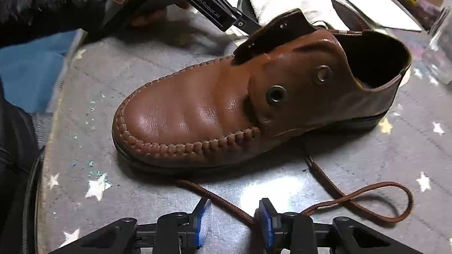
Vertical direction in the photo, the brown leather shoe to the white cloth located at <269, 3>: up.
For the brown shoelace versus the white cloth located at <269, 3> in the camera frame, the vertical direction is down.
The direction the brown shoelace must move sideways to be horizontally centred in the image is left.
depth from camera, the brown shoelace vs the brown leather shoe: farther
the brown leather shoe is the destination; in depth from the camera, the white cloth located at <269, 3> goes closer
